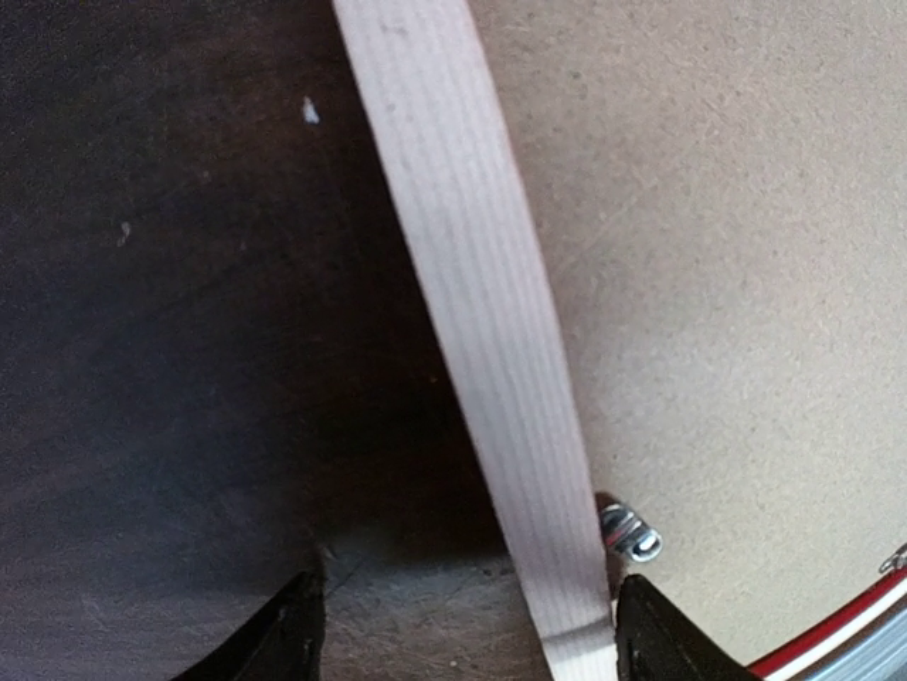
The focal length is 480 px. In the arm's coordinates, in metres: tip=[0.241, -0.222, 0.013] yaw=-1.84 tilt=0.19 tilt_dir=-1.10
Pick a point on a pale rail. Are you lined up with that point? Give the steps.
Pale rail: pixel (468, 256)
Spot straight below the gripper: (466, 582)
Error right in the image ≈ -0.001 m
Error up in the image ≈ 0.072 m
Image right, in the arm's axes = (cos(yaw), sin(yaw)) = (cos(-1.84), sin(-1.84)) = (-0.266, -0.964)
Image up, in the arm's axes = (-sin(yaw), cos(yaw)) = (0.964, -0.266)
Move = error right × image right + error up × image up = -0.001 × (-0.266, -0.964) + 0.072 × (0.964, -0.266) = (0.070, -0.018) m
Target = tip + move = (0.241, -0.222) + (0.070, -0.018) = (0.311, -0.240) m
Distance to move = √(0.070² + (-0.018)²) = 0.072 m
Lined up (within 0.02 m)? 0.072 ≥ 0.02, so no
